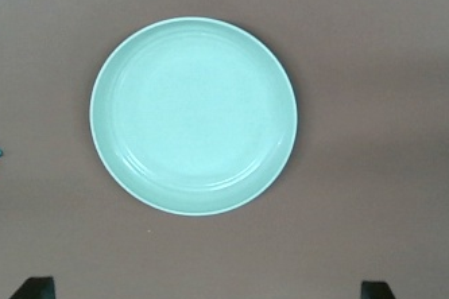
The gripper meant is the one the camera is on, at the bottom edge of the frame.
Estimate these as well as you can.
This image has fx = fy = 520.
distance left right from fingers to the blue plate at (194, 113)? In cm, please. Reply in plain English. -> For the fingers to line up with the blue plate at (194, 113), the hand should shift 4 centimeters left.
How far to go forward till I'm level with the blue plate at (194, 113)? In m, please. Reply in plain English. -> The forward distance from the fingertips along the tool axis to the blue plate at (194, 113) is 0.36 meters.
